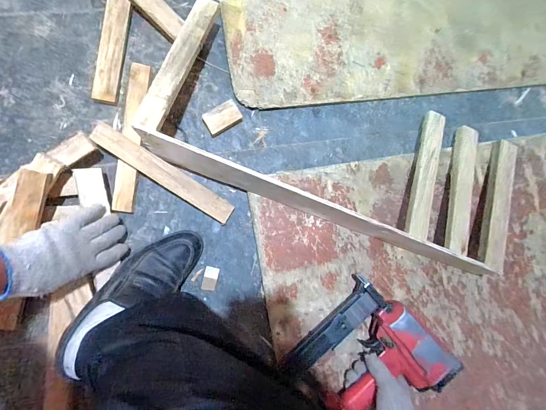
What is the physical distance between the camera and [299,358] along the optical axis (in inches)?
21.39

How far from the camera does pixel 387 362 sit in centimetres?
52.0

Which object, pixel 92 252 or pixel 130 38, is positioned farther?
pixel 130 38

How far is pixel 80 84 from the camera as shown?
21.84 inches

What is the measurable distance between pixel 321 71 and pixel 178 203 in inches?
15.49

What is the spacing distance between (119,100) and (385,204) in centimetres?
56.1

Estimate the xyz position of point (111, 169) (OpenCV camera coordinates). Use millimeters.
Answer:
(-305, -68, 556)

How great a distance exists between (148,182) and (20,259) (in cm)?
22.9

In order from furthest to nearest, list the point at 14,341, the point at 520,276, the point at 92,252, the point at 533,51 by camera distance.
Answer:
the point at 533,51, the point at 520,276, the point at 14,341, the point at 92,252

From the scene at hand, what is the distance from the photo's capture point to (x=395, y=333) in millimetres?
528

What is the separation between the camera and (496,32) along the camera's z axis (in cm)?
68.2

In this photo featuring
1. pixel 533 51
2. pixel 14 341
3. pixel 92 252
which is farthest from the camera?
pixel 533 51

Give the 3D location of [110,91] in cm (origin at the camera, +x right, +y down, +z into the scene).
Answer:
(-30.3, -21.2, 54.9)

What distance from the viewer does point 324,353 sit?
545mm

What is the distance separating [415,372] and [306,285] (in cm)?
23.6

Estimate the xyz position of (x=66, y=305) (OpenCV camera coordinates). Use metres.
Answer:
(-0.352, 0.171, 0.502)

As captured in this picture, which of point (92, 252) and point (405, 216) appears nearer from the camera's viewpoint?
point (92, 252)

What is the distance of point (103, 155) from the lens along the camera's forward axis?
55.4 centimetres

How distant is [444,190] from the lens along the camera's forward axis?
24.67 inches

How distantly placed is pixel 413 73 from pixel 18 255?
2.528ft

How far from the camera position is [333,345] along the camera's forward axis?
0.546m

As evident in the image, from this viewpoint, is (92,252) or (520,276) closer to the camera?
(92,252)

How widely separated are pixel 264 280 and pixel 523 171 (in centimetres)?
64.7
